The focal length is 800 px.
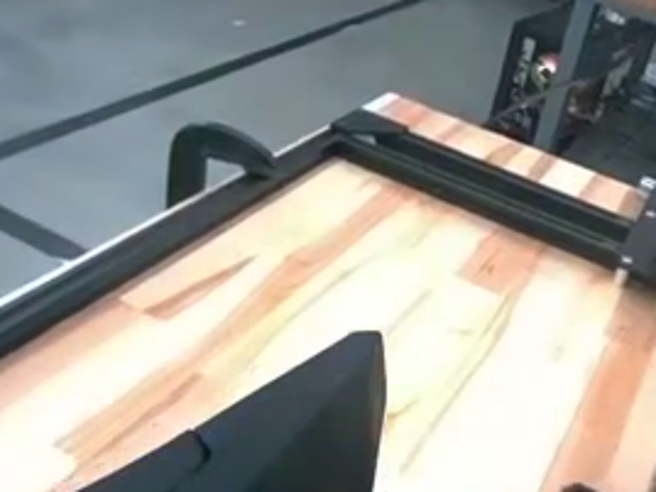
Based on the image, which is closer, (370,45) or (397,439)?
(397,439)

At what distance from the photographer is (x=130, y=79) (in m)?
2.950

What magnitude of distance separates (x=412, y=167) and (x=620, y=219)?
0.719 feet

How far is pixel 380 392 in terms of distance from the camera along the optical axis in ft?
0.336

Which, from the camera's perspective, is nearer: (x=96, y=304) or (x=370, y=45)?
(x=96, y=304)

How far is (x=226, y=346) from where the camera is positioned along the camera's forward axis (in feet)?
1.888

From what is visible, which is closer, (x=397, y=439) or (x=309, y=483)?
(x=309, y=483)

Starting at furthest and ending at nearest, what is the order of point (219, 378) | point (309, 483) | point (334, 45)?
point (334, 45)
point (219, 378)
point (309, 483)

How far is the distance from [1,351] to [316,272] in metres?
0.227

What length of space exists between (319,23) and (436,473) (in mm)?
3463

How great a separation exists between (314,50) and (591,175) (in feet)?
8.869

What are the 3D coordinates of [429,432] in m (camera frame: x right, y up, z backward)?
(0.068, -0.123, -0.524)

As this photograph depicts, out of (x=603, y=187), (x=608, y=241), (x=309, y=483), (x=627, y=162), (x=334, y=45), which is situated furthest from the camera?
(x=334, y=45)

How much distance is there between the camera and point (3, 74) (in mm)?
2839

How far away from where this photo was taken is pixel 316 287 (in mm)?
645

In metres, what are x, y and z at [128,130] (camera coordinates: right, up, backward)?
(-0.595, 0.358, -2.634)

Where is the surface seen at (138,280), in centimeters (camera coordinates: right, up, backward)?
(-13.4, -2.5, -62.6)

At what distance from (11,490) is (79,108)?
7.877 feet

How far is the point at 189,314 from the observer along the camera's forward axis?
600mm

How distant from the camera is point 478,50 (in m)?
3.763

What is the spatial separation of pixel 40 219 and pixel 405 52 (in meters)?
1.922

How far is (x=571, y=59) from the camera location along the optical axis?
6.721 feet

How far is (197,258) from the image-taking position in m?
0.659
